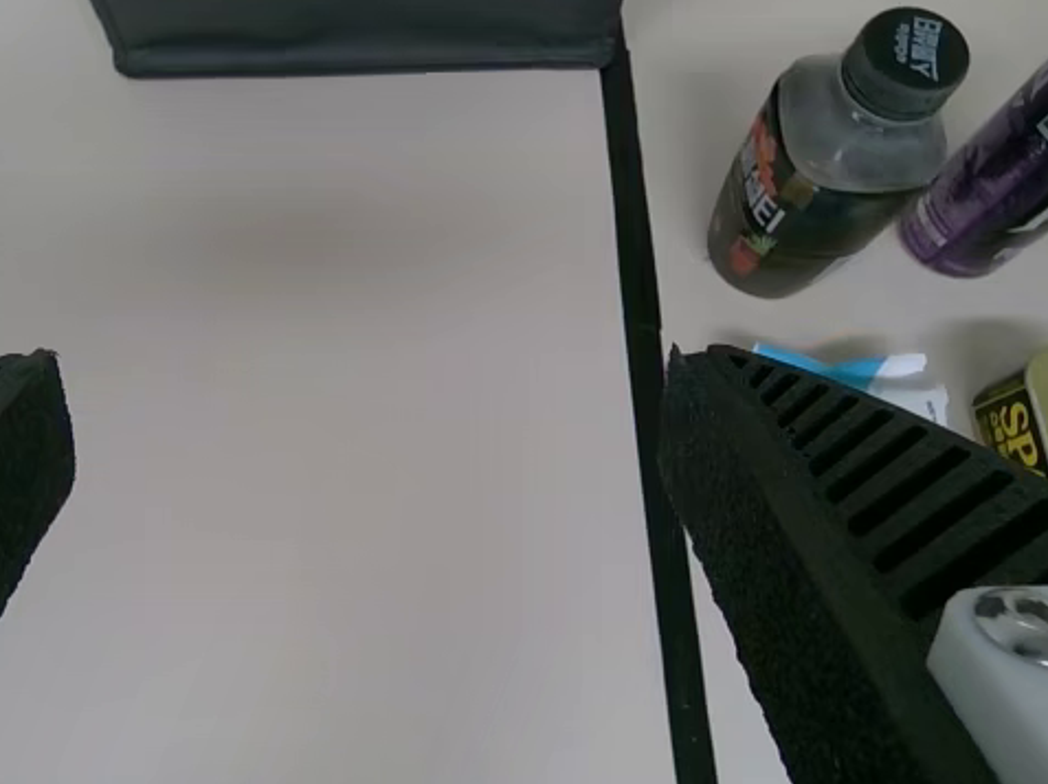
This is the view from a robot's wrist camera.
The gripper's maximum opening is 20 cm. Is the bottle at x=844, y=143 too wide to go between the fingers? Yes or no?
No
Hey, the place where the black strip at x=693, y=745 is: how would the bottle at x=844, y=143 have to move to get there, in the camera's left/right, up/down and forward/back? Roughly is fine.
Left by 5 cm; down by 26 cm; forward by 4 cm
